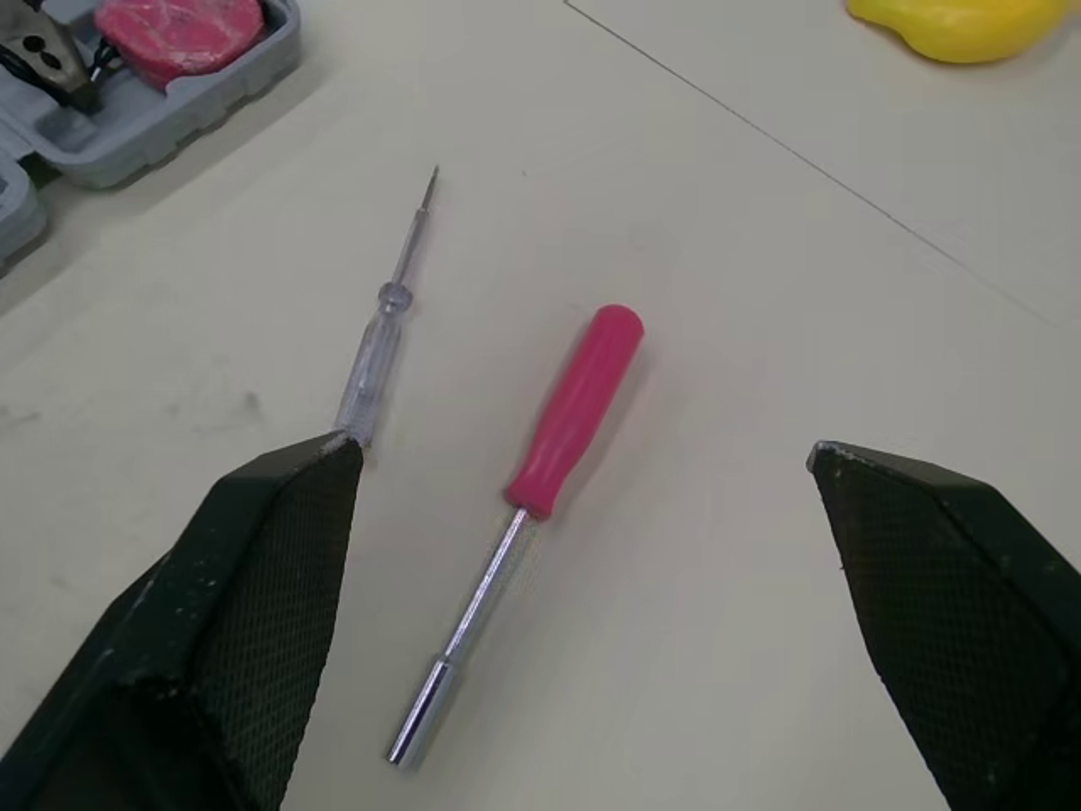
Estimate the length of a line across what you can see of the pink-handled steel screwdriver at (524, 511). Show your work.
Real span ≈ 16.8 cm
Edge pixels: (398, 764), (626, 308)
Apparent span = √((626 - 398)² + (764 - 308)²) = 510 px
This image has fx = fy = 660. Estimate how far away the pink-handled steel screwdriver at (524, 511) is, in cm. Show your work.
Depth = focal length · real span / apparent span = 660 · 16.8 / 510 = 21.7 cm
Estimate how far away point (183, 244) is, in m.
0.24
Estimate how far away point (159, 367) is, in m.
0.23
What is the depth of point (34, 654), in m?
0.20
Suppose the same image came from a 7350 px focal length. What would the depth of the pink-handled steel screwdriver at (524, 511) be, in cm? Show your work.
Depth = focal length · real span / apparent span = 7350 · 16.8 / 510 = 242.1 cm
